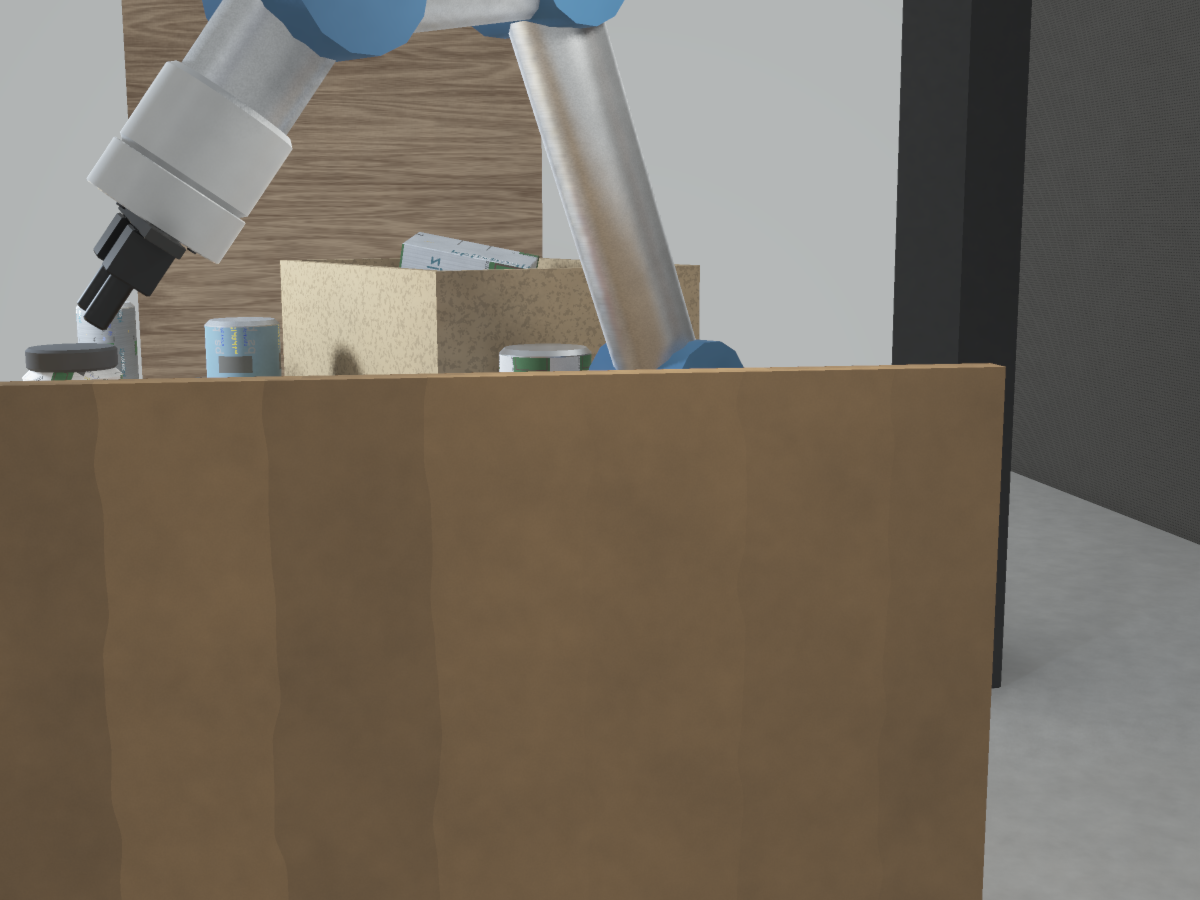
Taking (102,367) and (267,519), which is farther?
(102,367)

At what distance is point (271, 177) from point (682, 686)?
0.345 meters

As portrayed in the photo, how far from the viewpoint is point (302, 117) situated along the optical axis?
8.819 ft

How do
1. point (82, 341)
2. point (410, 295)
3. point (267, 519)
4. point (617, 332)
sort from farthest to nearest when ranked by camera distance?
point (82, 341), point (410, 295), point (617, 332), point (267, 519)

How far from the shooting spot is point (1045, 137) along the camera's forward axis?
5.390 m

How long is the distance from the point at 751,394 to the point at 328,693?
0.275m

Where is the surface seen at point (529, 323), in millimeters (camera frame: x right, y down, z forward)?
(-59, -106, 1187)

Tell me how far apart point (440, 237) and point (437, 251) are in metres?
0.061

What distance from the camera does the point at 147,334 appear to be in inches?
106.70

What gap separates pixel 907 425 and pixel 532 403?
0.206 metres

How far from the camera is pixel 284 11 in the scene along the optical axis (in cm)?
65.0

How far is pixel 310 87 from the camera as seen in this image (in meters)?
0.682

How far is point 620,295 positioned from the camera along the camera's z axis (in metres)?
0.928

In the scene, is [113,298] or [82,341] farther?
[82,341]

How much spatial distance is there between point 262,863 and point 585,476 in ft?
0.888

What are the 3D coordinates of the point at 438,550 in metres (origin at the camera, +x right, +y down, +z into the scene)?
(-0.085, 0.053, 0.744)

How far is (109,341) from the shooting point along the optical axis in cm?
132.5

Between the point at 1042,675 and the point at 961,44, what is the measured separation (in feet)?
4.592

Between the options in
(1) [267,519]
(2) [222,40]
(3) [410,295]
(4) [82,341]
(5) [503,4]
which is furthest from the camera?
(4) [82,341]

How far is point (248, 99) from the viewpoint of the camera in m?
0.661

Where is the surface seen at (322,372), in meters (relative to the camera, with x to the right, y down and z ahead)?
(-0.271, -0.076, 1.378)

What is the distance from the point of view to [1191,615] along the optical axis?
367.2 centimetres

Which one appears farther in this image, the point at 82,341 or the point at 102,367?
the point at 82,341
